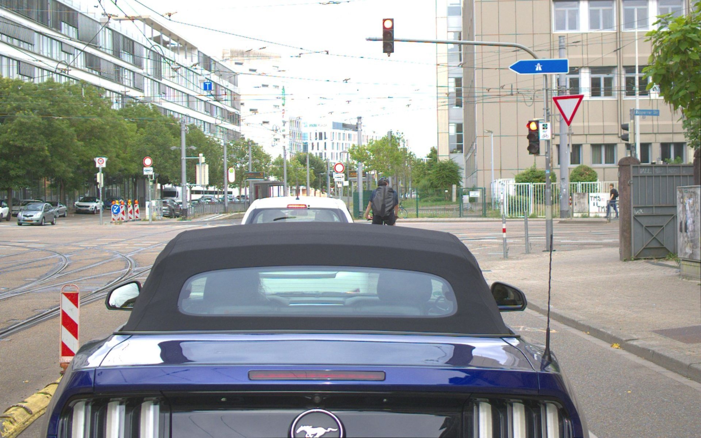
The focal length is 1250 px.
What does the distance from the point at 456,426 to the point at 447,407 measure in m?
0.08

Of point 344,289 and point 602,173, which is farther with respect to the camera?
point 602,173

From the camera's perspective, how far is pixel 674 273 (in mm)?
20630

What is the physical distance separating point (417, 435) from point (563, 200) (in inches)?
2802

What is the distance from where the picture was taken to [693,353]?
11.4 metres

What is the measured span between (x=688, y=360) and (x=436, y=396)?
7.87 metres

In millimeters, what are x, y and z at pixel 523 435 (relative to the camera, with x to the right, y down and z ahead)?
(521, 654, 3729)

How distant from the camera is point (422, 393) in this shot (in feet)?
11.9

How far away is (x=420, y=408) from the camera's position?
359 centimetres

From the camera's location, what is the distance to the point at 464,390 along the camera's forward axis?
12.1 feet

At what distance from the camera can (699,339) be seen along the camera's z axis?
12.5 meters

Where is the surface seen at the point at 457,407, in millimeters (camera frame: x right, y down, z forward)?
(315, 553, 3615)

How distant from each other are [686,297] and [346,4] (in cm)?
1306

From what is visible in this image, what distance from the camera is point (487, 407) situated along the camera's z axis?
360 centimetres

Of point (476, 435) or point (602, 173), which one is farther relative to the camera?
point (602, 173)

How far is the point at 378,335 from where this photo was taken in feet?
13.6

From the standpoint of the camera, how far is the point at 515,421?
367 centimetres

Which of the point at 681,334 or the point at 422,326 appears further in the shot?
the point at 681,334

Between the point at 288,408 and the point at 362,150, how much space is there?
244 ft

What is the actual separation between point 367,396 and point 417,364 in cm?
46

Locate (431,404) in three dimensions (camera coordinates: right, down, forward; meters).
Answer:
(0.24, 0.54, 3.56)

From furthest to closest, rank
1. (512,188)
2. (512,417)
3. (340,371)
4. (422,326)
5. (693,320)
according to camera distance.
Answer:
(512,188) > (693,320) > (422,326) > (340,371) > (512,417)

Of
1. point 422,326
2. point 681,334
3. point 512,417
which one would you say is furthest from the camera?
point 681,334
